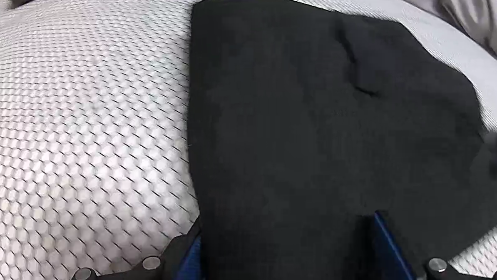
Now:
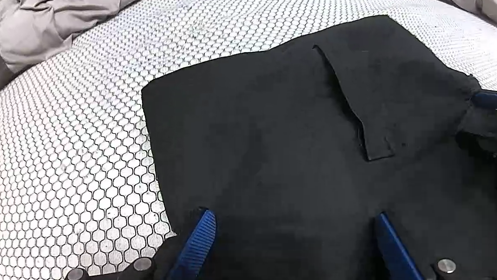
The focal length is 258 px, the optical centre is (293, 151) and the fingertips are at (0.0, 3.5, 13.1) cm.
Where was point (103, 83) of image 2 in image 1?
[141, 9]
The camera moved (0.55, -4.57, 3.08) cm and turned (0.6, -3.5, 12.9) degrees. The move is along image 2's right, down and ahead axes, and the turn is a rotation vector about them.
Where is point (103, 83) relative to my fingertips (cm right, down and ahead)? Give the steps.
Match in image 1: (141, 9)
Lens distortion: noticeable, but triangulation still works here
With the camera's turn undone = (141, 9) rotated by (-0.6, 3.5, -12.9) degrees = (136, 52)
Shift in x = 136 − 103 = 33 px
Pixels from centre = 136 − 293 = -157 px
Depth = (focal length × move right − pixels from centre × move ahead) ÷ shift = (258 × 0.55 − (-157) × 3.08) ÷ 33 = (141.9 − (-483.56)) ÷ 33 = 625.46 ÷ 33 = 19.0 cm
Right of the camera ≈ -18.2 cm
Down from the camera ≈ -6.5 cm
From the fingertips = (right, down, depth) − fingertips = (-18.2, -6.5, 19.0) − (0.0, 3.5, 13.1) = (-18.2, -10.0, 5.9) cm
Between the fingers? no
